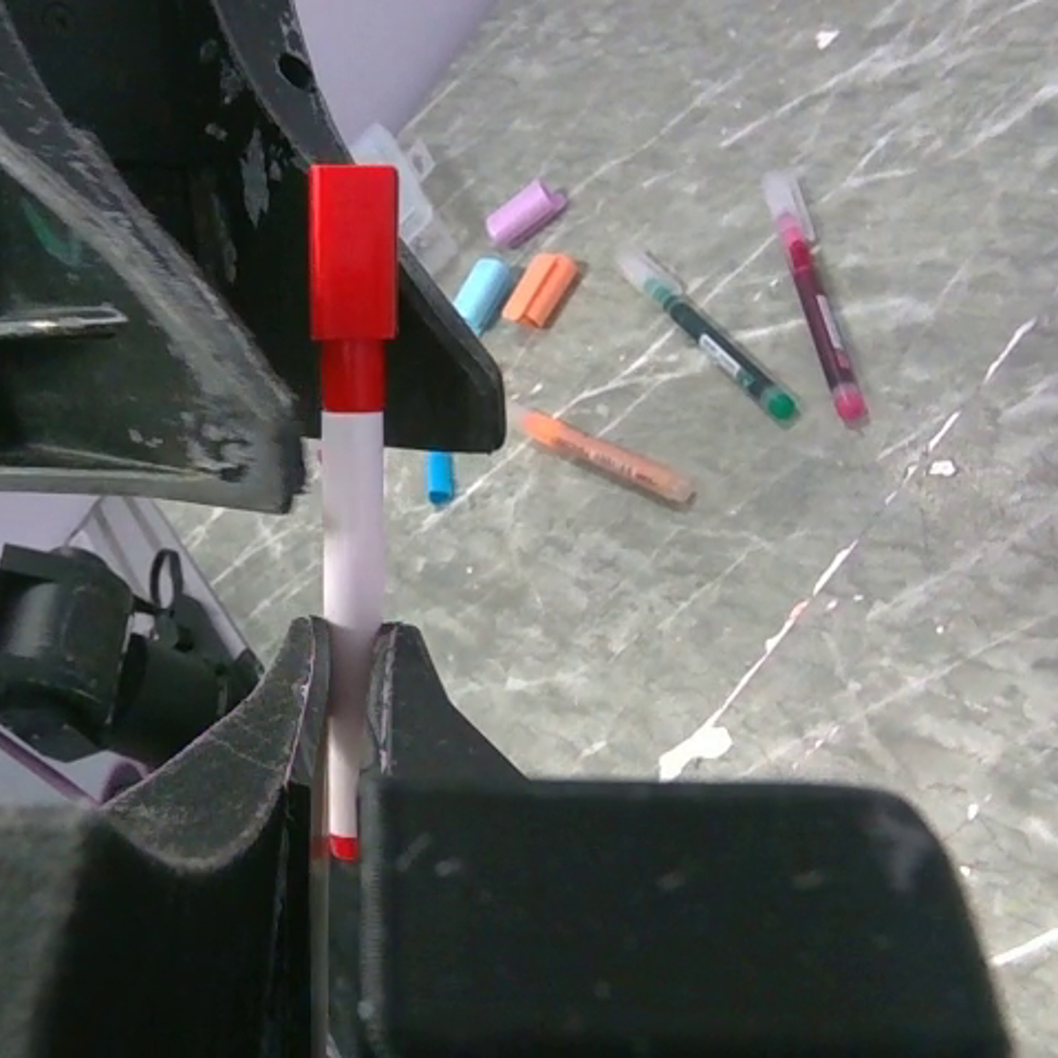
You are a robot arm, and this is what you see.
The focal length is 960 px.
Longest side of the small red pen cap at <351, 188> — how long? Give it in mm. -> 23 mm.
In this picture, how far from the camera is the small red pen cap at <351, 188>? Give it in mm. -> 128 mm.
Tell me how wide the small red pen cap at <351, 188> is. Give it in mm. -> 12 mm.
